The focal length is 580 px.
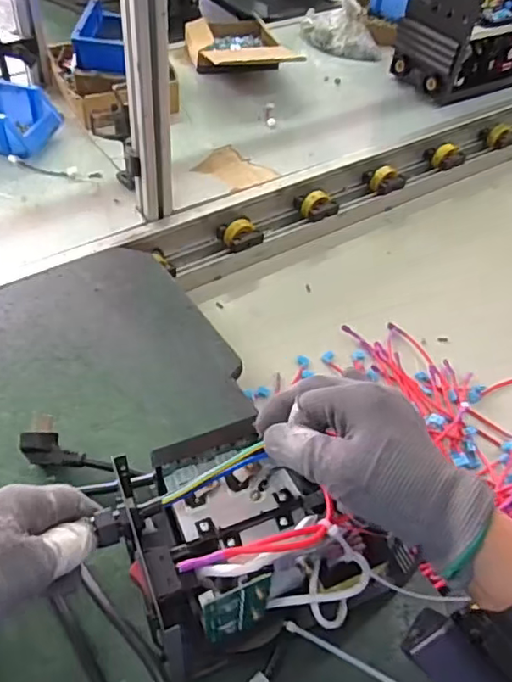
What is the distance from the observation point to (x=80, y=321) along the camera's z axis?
2.205ft

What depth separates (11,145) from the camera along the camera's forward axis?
0.858m

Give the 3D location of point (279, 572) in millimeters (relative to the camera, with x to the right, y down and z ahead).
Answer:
(17, 176, 445)

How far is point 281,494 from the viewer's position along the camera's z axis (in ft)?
1.320

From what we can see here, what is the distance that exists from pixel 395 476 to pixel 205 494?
0.462ft

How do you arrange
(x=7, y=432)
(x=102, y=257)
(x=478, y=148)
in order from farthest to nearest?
(x=478, y=148) → (x=102, y=257) → (x=7, y=432)

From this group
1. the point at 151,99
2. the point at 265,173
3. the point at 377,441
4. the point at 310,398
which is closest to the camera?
the point at 377,441

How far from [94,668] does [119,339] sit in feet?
1.103

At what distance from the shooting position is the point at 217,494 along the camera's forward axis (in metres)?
0.400

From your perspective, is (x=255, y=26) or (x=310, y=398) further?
(x=255, y=26)

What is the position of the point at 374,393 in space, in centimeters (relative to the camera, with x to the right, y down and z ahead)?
(6.9, 3.0, 34.1)

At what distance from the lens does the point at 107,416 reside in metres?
0.593

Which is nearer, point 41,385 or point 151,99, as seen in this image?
point 41,385

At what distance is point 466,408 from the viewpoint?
72.6 cm

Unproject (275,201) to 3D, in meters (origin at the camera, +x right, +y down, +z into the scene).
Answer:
(0.031, -0.224, 0.925)

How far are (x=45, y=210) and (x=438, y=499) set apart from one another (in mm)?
688

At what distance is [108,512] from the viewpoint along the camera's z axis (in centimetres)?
36.3

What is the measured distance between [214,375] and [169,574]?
1.036 feet

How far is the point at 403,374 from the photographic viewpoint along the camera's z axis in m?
0.764

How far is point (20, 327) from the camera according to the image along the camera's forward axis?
66.1 cm

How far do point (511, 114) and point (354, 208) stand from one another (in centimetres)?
49.0

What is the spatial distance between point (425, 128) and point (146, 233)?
1.904 feet

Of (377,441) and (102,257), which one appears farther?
(102,257)
